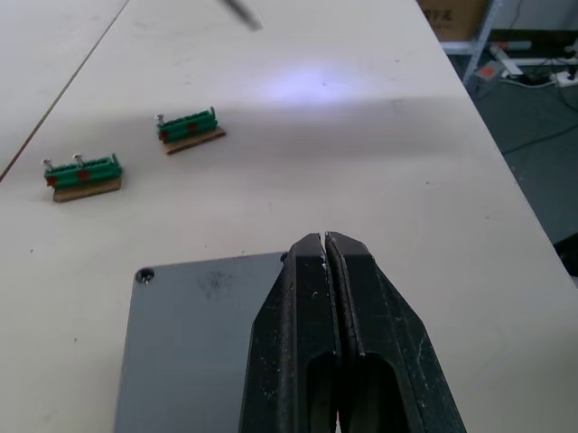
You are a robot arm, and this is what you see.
Estimate the distance between the camera and the screw at x=144, y=275. -> approx. 5.9 inches
I want to know how far the lid at x=194, y=339 is from the camera. -> approx. 5.2 inches
Depth of the surface at x=282, y=280 from the viewer? -> approx. 2.9 inches
Where along the depth axis is the surface at x=530, y=231, counting from the camera? -> approx. 9.5 inches
